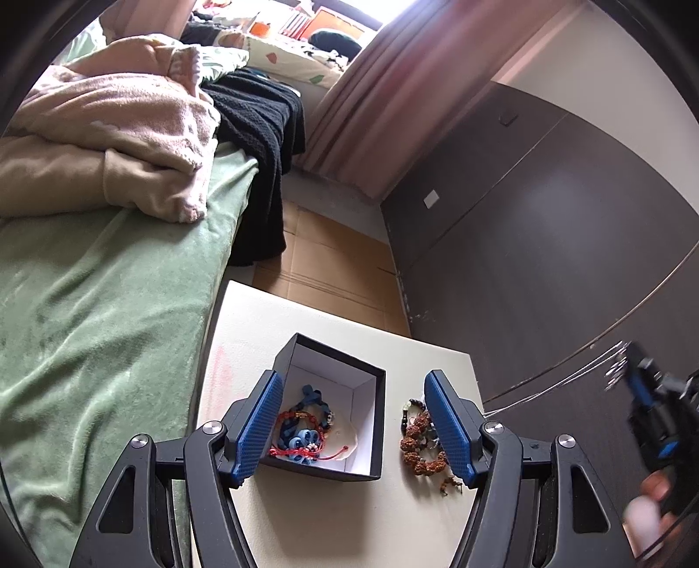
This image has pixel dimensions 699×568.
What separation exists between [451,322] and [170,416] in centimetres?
95.1

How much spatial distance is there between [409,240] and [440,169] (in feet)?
1.445

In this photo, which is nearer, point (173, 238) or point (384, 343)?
point (173, 238)

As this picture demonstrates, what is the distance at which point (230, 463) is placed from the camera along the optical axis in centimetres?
6.4

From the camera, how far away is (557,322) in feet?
1.977

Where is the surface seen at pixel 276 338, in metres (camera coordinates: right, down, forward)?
(-0.082, 0.038, 0.286)

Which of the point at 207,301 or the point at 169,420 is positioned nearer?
the point at 169,420

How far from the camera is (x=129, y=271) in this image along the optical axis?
0.711 feet

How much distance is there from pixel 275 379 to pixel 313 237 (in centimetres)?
111.5

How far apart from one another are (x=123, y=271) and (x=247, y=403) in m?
0.252

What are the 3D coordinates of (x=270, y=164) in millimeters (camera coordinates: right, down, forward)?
(-185, -317, 535)

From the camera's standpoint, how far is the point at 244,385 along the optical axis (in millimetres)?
235

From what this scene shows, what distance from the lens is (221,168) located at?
399mm

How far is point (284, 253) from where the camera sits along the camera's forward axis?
3.305 feet

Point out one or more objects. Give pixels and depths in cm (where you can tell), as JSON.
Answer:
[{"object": "red cord bracelet", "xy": [302, 415]}, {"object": "dark wardrobe", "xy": [546, 240], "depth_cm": 68.5}, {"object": "black throw", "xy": [262, 131], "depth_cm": 48.8}, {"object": "pink blanket", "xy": [109, 131]}, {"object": "floor", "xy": [332, 262], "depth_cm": 113.2}, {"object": "green sheet", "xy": [88, 328]}]

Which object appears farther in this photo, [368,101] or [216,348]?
[368,101]

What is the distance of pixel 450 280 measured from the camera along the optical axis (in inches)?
40.55

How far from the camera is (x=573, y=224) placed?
59.9cm
